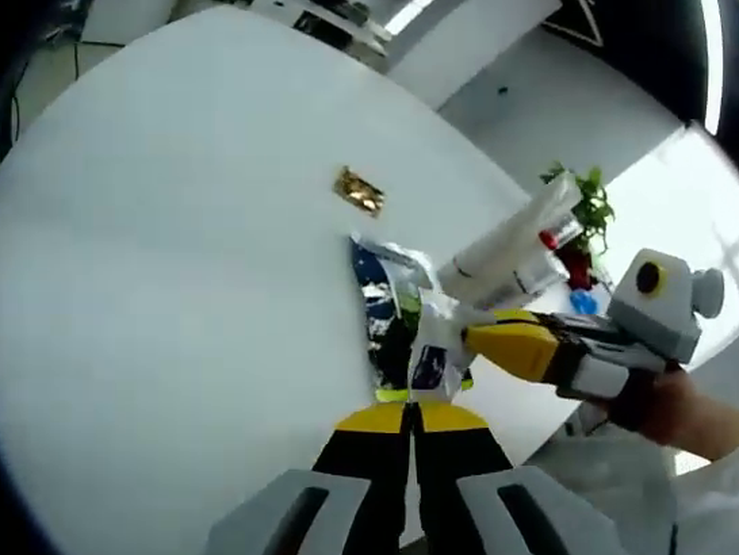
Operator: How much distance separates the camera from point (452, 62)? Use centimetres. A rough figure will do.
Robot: 207 centimetres.
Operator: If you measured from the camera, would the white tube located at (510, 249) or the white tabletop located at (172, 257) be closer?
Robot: The white tabletop.
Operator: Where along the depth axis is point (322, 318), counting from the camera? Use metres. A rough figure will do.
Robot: 0.20 metres.
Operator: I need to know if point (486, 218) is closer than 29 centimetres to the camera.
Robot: No.
